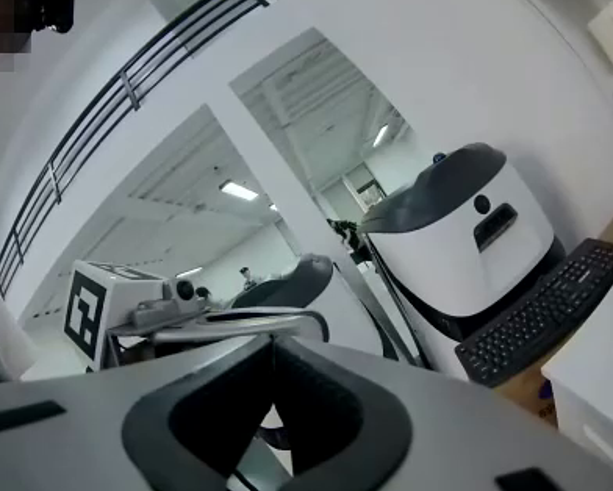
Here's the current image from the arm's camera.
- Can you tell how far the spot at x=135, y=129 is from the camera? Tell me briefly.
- Approximately 4.8 feet.
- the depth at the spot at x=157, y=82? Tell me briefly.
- Roughly 5.3 feet.
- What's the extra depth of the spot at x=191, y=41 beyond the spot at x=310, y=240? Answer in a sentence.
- My estimate is 0.8 feet.
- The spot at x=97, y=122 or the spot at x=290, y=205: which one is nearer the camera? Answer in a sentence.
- I'd say the spot at x=290, y=205.
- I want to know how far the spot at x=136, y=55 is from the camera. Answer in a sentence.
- I'd say 5.3 feet.
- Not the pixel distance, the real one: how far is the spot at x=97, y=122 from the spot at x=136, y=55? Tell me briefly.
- Looks like 2.7 feet.
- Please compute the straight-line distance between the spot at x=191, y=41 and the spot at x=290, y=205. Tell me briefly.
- Around 6.3 feet.
